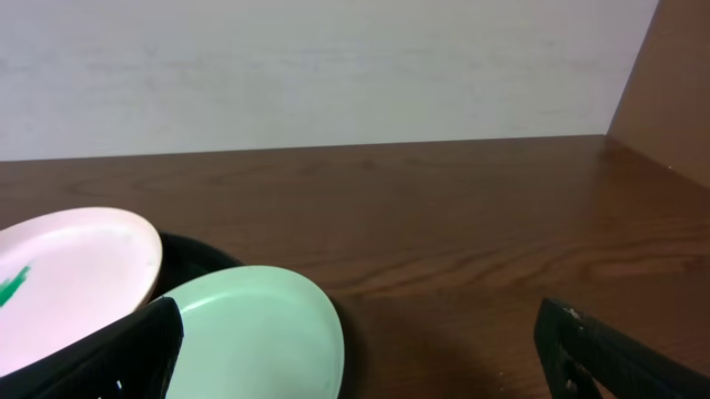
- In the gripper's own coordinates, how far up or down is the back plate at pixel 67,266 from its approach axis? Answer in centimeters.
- You'd move 12.1 cm down.
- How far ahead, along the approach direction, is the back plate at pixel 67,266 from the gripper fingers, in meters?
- 0.197 m in the pointing direction.
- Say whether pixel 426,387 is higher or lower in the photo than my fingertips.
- Pixel 426,387 is lower in the photo.
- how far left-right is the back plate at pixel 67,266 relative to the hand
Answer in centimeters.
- Something like 26.2 cm to the left.
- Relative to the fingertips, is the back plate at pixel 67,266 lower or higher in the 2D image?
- In the 2D image, the back plate at pixel 67,266 appears higher than the fingertips.
